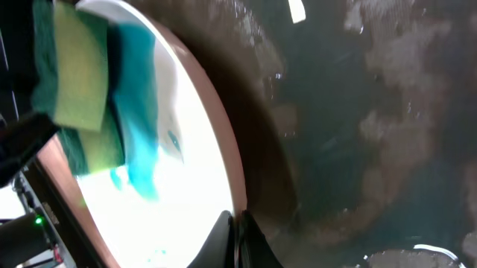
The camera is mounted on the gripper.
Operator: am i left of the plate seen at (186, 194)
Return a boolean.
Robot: False
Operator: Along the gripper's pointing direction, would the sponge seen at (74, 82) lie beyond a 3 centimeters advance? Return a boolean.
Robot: True
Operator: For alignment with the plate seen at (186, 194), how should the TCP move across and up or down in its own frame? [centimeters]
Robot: Left: 2.9 centimeters / down: 2.1 centimeters.
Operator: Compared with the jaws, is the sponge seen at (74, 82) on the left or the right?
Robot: Left.
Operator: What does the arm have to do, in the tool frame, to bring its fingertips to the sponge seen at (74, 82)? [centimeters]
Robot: Left: 8.9 centimeters / up: 4.2 centimeters / forward: 5.9 centimeters.
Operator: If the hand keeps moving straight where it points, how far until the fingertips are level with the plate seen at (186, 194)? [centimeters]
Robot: 4.2 centimeters.
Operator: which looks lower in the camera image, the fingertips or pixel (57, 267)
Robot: Pixel (57, 267).
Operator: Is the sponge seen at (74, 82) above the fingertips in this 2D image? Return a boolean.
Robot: True.
